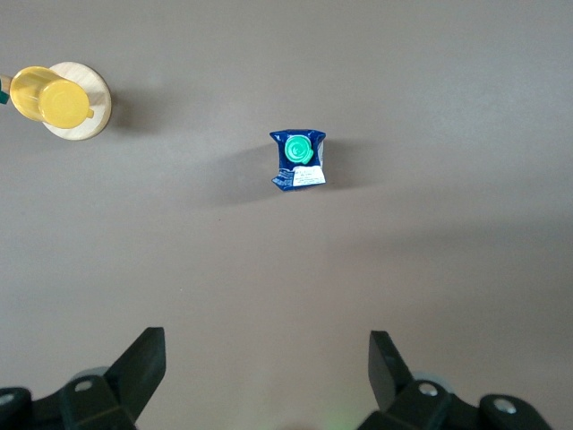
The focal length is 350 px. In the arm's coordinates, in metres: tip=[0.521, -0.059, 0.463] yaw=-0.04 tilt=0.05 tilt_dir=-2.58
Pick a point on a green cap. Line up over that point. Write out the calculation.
Green cap: at (299, 151)
Going straight down, the gripper lands at: (295, 222)
Offset right in the picture ≈ 0.013 m
Offset up in the picture ≈ 0.111 m
Picture right, in the arm's axes = (cos(yaw), sin(yaw)) = (cos(-0.04), sin(-0.04)) = (0.999, -0.040)
Picture up, in the arm's axes = (-sin(yaw), cos(yaw)) = (0.040, 0.999)
Move = offset right × picture right + offset up × picture up = 0.013 × (0.999, -0.040) + 0.111 × (0.040, 0.999) = (0.017, 0.110) m
Goal = tip + move = (0.521, -0.059) + (0.017, 0.110) = (0.538, 0.051) m
Length of the move = √(0.017² + 0.110²) = 0.111 m
Lined up to begin with (within 0.02 m)? 0.111 ≥ 0.02, so no
